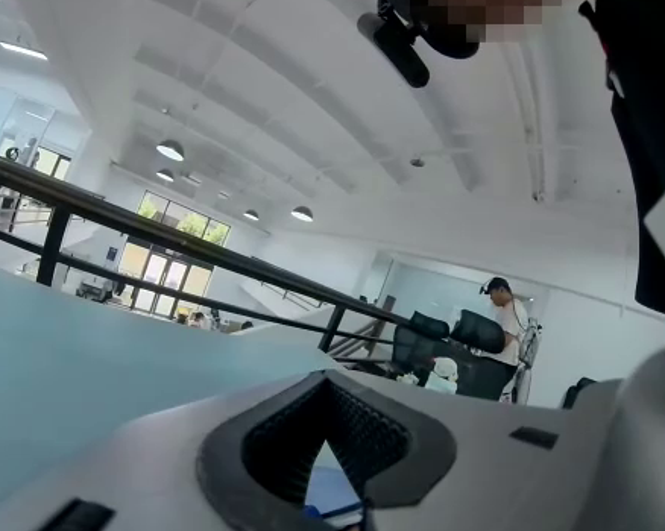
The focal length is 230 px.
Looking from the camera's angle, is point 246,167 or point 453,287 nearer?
point 453,287

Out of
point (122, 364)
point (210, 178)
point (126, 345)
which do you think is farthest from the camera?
point (210, 178)

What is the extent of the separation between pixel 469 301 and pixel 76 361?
217.75 inches

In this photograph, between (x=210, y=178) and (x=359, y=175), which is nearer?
(x=359, y=175)

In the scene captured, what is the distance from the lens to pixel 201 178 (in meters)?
5.75

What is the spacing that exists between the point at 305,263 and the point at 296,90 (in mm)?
4165

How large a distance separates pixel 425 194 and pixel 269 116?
11.848ft

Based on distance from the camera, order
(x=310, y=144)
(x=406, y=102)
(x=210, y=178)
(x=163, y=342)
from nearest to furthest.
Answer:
1. (x=163, y=342)
2. (x=406, y=102)
3. (x=310, y=144)
4. (x=210, y=178)

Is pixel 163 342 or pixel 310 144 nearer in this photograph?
pixel 163 342

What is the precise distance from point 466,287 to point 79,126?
8596 millimetres

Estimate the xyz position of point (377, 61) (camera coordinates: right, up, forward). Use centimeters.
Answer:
(70.8, 249.9, 229.2)

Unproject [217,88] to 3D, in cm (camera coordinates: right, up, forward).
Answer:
(-194.5, 334.8, 315.7)

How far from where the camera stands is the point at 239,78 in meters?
2.89

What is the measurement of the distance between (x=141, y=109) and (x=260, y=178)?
368.5 centimetres

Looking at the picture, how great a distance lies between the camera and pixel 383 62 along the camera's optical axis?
2167 millimetres

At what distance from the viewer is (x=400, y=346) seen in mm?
1839

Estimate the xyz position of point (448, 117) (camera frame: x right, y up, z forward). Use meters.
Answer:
(1.748, 2.032, 2.844)

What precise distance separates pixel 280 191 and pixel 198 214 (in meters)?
2.66

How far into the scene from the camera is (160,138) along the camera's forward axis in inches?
175.91

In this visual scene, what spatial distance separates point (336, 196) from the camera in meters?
6.07

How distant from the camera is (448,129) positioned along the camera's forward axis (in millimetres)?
3021

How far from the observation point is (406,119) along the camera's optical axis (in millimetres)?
3180

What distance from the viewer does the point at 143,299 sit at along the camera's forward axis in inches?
226.97
